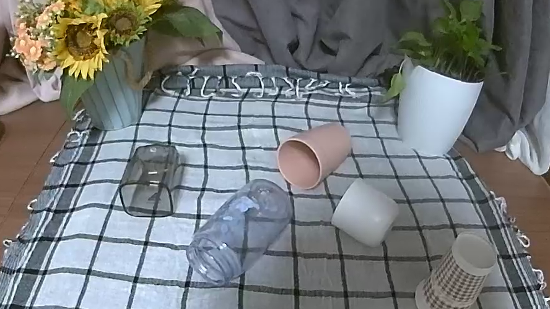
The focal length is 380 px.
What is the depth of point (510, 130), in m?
0.55
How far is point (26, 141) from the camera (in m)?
0.64
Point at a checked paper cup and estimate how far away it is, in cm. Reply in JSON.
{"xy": [454, 279], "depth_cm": 32.6}
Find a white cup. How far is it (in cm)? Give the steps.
Pixel: (365, 214)
Endpoints: (351, 237), (380, 190)
Size in the image = √((380 − 351)² + (237 − 190)²) = 55 px
Actual size ≈ 6.4 cm
Depth = focal length × actual size / size in the image = 380 × 6.4 / 55 = 44.2 cm
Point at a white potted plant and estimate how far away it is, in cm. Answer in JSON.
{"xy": [439, 94], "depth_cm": 49.5}
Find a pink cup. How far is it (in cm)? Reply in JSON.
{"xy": [315, 162], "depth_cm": 52.0}
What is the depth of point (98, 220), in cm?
48.3
